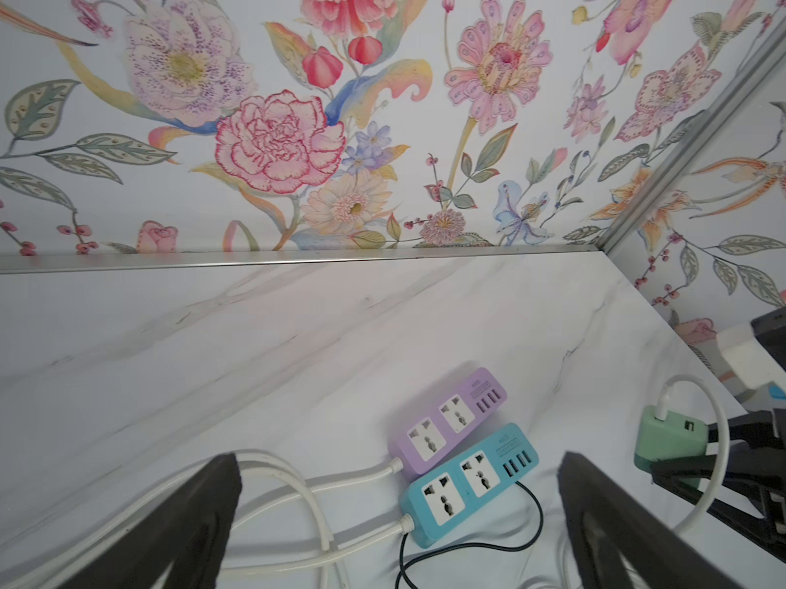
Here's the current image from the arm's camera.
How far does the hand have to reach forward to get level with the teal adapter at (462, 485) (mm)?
Around 149mm.

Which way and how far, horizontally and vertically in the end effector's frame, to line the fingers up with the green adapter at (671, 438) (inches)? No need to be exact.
Right: 8in / down: 5in.

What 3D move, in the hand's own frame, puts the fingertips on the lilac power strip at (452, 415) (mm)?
Right: 59mm / down: 205mm / forward: 212mm.

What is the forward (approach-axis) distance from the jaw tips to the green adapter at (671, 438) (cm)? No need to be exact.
Around 11cm.

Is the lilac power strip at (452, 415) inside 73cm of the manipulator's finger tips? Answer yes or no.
Yes.

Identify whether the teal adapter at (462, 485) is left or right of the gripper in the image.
Right.

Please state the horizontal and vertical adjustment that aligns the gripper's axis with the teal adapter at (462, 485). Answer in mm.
Right: 62mm / down: 228mm.

